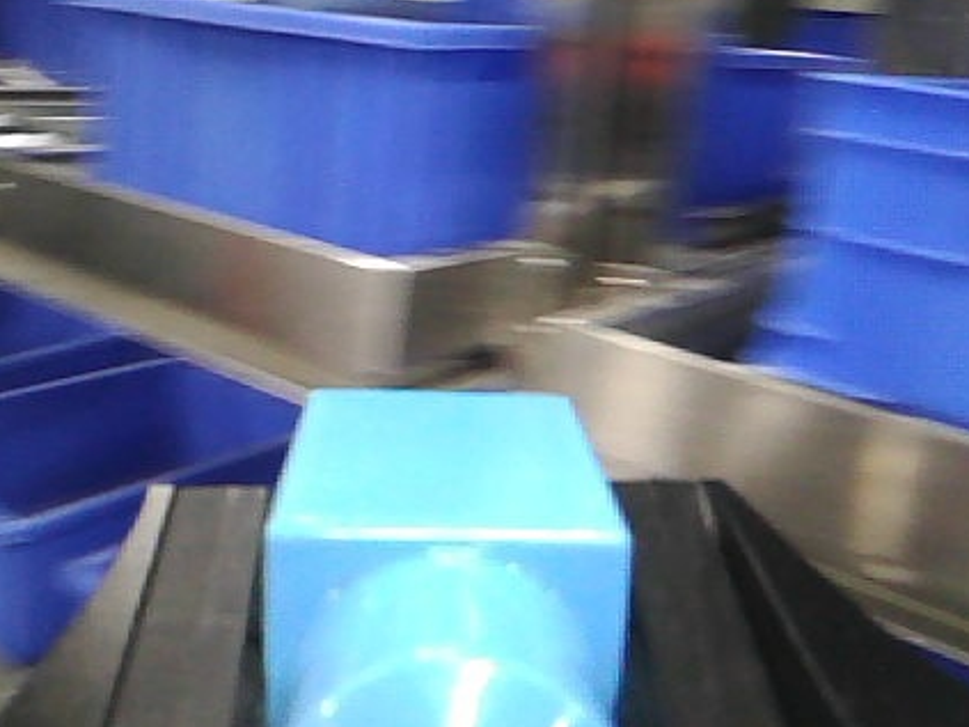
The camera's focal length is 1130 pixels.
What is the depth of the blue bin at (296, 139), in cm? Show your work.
Real span ≈ 15.3 cm
Opposite edges: (288, 231), (309, 12)
Span in pixels = √((309 - 288)² + (231 - 12)²) = 220 px
Distance = focal length × real span / span in pixels = 1130 × 15.3 / 220 = 78.6 cm
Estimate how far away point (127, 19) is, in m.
0.868
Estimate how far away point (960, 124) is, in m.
0.516
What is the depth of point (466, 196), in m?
0.750
